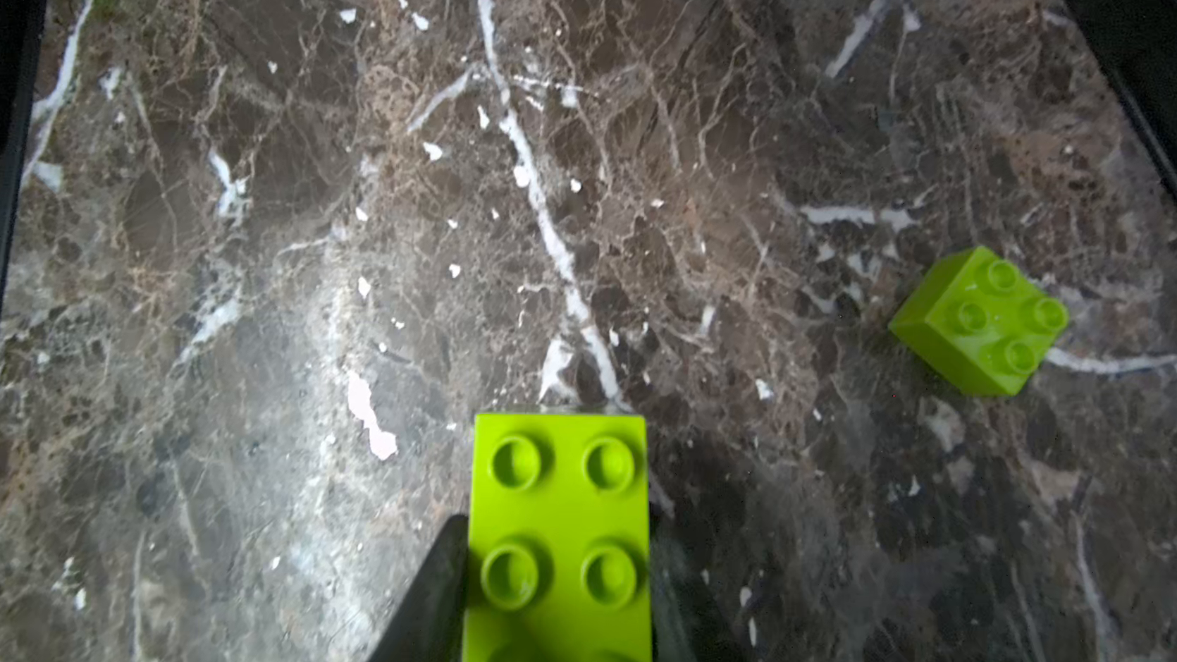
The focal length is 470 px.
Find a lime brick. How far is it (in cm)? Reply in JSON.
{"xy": [556, 598], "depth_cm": 7.6}
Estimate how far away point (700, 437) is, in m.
0.16
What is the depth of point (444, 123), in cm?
18.5
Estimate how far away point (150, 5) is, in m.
0.20
